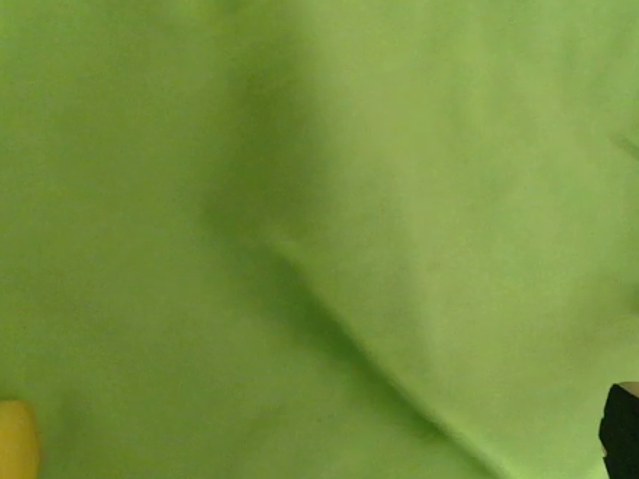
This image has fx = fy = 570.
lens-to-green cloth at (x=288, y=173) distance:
146mm
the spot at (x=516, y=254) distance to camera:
224mm
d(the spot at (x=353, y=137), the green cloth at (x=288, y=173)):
24mm
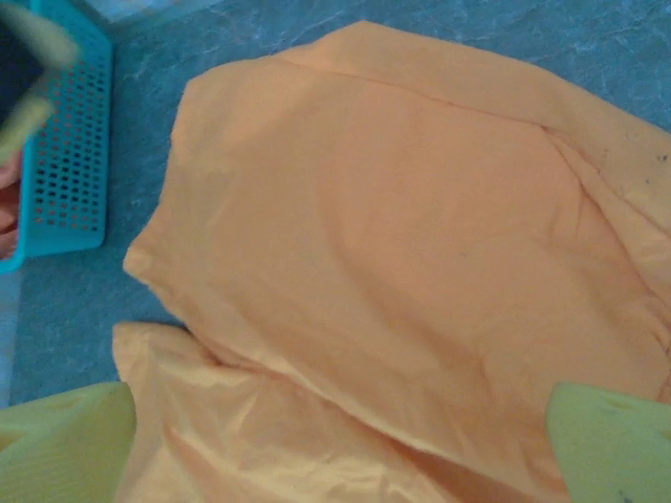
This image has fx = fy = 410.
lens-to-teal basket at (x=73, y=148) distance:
474mm
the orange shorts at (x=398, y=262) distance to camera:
291mm
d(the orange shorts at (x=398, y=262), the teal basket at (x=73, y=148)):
417mm
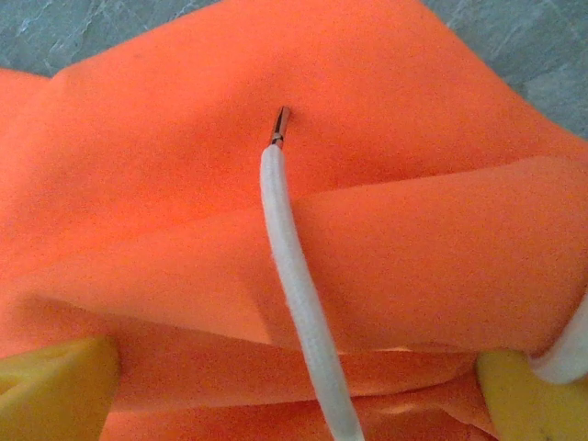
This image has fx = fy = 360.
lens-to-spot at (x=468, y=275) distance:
65mm
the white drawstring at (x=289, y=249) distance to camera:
66mm
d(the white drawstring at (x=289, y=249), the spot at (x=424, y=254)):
25mm
